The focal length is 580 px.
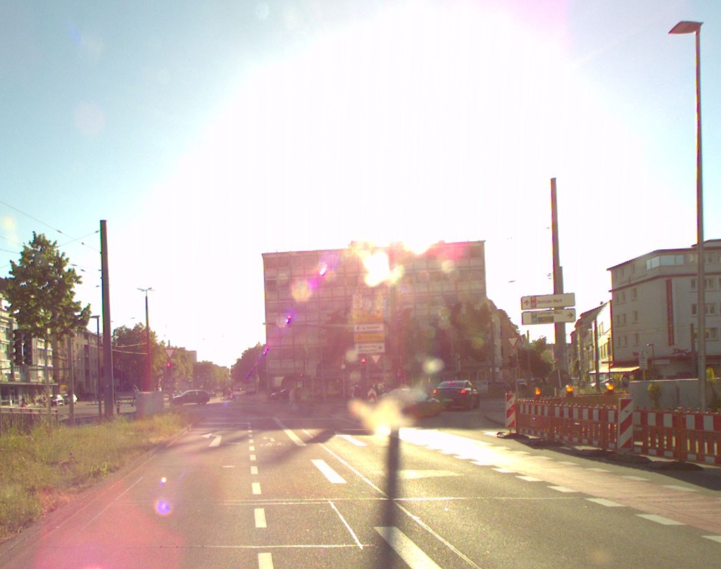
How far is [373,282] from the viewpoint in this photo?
3165 inches

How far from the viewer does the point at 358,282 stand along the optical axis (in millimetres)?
80163

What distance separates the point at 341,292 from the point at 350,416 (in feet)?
167

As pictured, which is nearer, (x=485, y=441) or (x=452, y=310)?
(x=485, y=441)

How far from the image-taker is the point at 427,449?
14.1 m

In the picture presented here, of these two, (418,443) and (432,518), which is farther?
(418,443)

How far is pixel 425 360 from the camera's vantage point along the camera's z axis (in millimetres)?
79364

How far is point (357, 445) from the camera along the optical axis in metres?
15.0

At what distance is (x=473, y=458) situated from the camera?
41.0 feet

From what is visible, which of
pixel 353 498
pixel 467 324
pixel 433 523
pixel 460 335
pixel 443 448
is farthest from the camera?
pixel 460 335

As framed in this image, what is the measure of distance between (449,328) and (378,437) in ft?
188

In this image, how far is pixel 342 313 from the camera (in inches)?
3104

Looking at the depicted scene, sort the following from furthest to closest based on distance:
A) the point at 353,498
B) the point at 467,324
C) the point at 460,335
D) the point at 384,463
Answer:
the point at 460,335 > the point at 467,324 > the point at 384,463 > the point at 353,498

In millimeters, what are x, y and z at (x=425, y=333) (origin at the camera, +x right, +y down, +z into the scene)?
(7812, 5859, 72987)

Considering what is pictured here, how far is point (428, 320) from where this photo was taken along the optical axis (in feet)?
263

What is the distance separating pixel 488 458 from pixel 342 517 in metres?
6.74

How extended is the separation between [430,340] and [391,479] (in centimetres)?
6333

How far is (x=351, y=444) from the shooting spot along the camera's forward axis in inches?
592

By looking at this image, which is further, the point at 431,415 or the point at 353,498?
the point at 431,415

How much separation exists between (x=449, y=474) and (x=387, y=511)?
3.38m

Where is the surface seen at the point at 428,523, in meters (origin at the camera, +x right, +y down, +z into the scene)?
(0.78, 2.58, 6.34)

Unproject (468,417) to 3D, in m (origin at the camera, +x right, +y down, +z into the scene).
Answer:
(4.90, 5.98, 27.33)

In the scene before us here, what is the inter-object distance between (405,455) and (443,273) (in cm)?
6954
